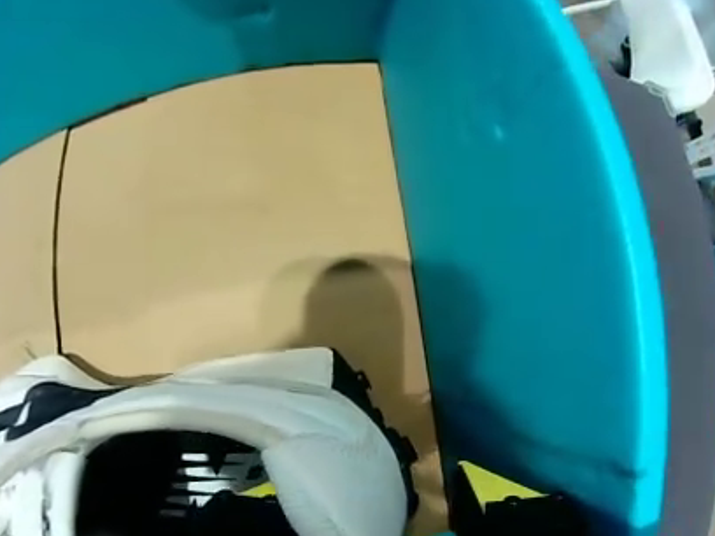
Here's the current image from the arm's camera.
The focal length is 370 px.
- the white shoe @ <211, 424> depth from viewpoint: 7.7 centimetres
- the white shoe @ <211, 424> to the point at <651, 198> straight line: 32.8 centimetres
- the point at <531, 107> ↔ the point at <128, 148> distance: 21.1 centimetres
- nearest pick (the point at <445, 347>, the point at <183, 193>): the point at <445, 347>
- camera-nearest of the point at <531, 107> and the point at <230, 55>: the point at <531, 107>
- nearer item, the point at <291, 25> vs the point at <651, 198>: the point at <291, 25>
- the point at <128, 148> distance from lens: 18.4 centimetres
